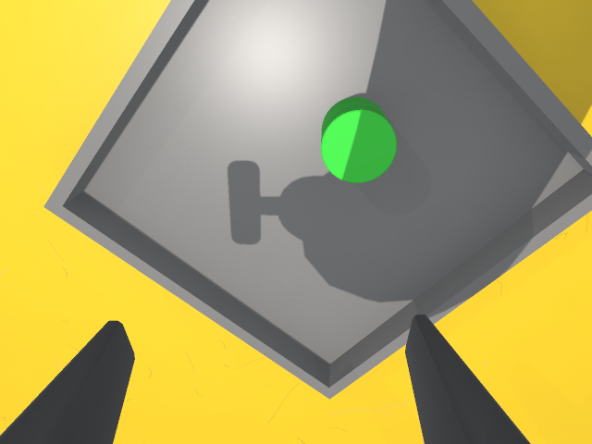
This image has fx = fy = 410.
The off-center distance of the cylinder from the gripper centerline is 32 mm right.
The lateral offset of pixel 538,396 from the gripper fingertips is 158 mm right.
In the photo, pixel 246,414 is found to the left of the gripper.
Only counting the approach direction, the tray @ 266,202 is forward of the fingertip plane by 95 mm.
The distance from the fingertips to pixel 459,212 is 125 mm.
The lateral shift required before the jaws line up with the tray is 5 mm left.
